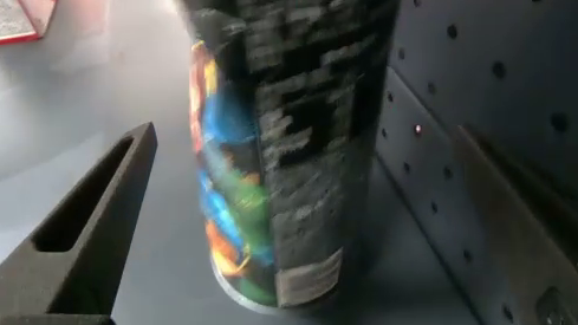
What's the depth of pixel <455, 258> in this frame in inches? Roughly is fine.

7 in

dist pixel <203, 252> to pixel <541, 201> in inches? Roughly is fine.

6 in

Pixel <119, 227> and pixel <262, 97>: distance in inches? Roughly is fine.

2 in

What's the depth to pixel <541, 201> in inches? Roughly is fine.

4 in

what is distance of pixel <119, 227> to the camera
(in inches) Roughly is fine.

4 in

